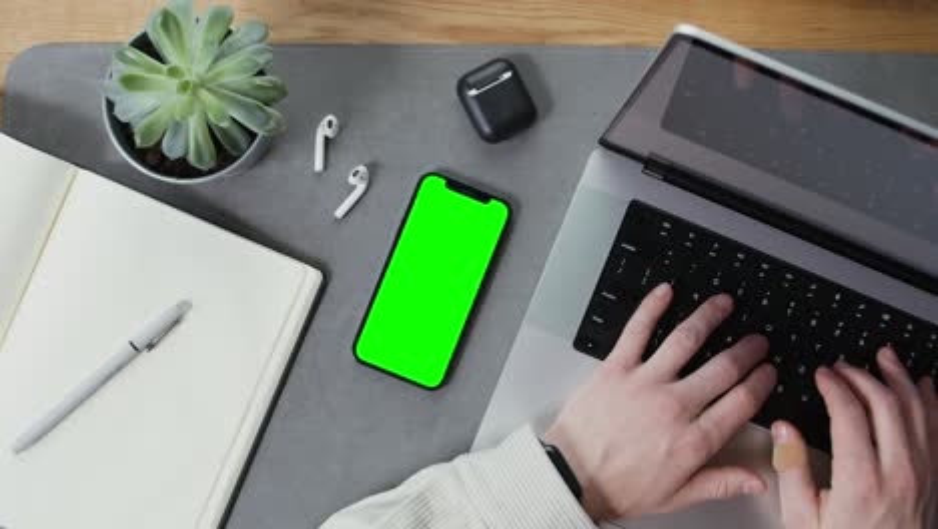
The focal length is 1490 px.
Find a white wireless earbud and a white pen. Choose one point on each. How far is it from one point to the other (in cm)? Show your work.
White wireless earbud: pixel (321, 137), depth ≈ 103.7 cm
White pen: pixel (103, 375), depth ≈ 100.6 cm
Offset in the image plane ≈ 21.8 cm
Depth offset = 103.7 - 100.6 = 3.1 cm
Total distance = sqrt(offset in the image plane^2 + depth offset^2) = sqrt(21.8^2 + 3.1^2) = 22.0 cm
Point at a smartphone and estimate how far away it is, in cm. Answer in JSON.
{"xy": [431, 281], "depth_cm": 102.9}
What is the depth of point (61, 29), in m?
1.057
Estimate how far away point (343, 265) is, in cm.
103.7
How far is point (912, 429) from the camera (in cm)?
99.2
